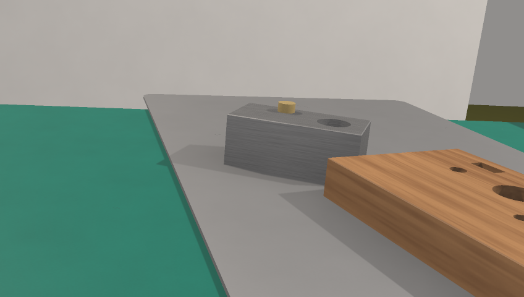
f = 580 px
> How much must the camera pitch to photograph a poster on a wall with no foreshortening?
16 degrees
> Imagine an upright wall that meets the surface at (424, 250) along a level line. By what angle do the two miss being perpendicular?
90 degrees
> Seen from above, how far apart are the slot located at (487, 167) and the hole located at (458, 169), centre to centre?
0.023 m
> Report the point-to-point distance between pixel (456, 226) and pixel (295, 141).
0.137 m
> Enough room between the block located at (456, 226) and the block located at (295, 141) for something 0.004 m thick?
Yes
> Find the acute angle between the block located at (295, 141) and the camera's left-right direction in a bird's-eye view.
18 degrees
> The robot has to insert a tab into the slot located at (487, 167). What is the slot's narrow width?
0.009 m
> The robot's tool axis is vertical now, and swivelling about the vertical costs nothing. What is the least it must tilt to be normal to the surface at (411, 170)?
0 degrees
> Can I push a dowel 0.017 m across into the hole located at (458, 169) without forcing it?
No
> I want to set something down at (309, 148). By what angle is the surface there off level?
90 degrees
